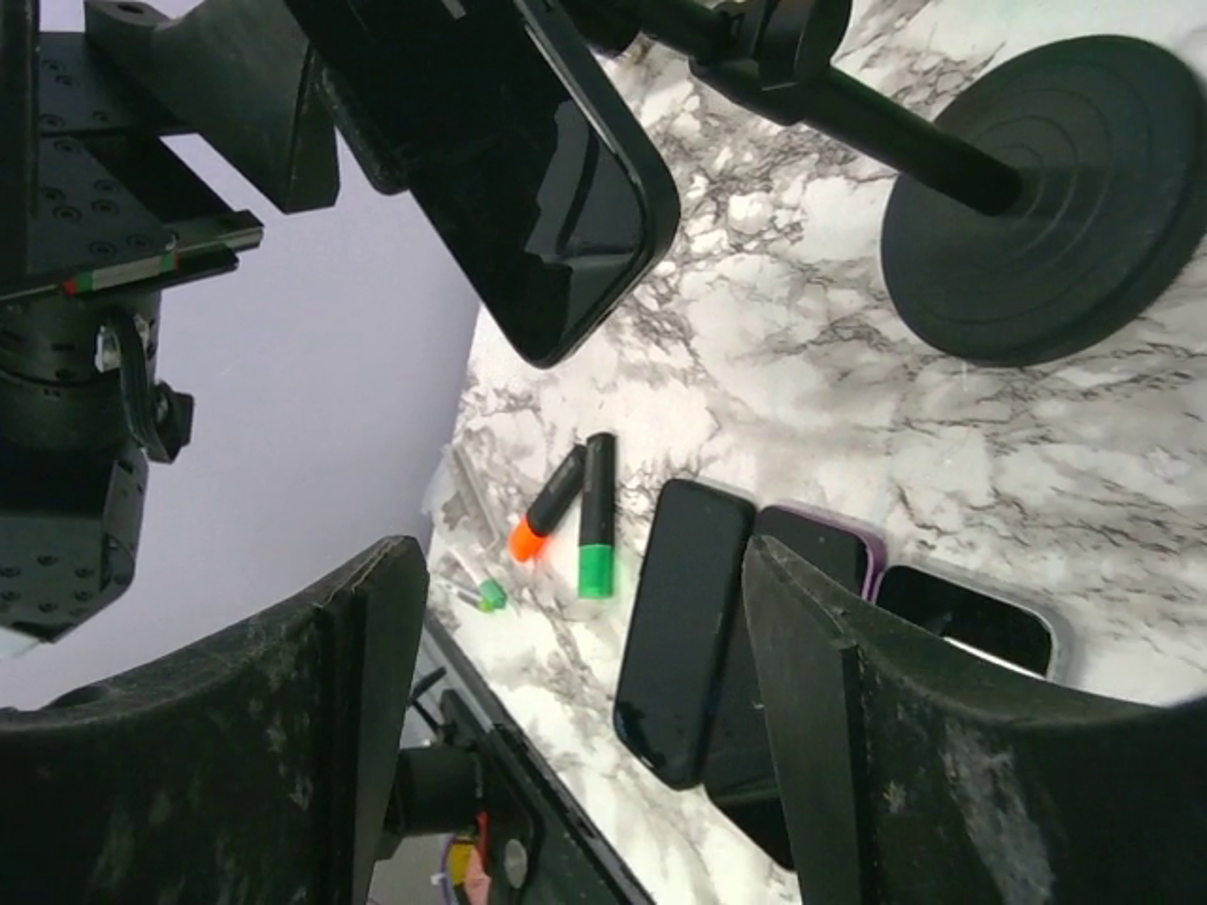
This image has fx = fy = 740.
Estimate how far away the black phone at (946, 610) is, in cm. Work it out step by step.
True size ≈ 6.5 cm
Edges: (879, 585), (1054, 650)
Size in the image = sqrt((1054 - 879)^2 + (650 - 585)^2) = 187 px
Depth = focal length * true size / size in the image = 740 * 6.5 / 187 = 25.7 cm
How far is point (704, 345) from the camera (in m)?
0.41
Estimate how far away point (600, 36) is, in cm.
17.2
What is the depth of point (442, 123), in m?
0.15
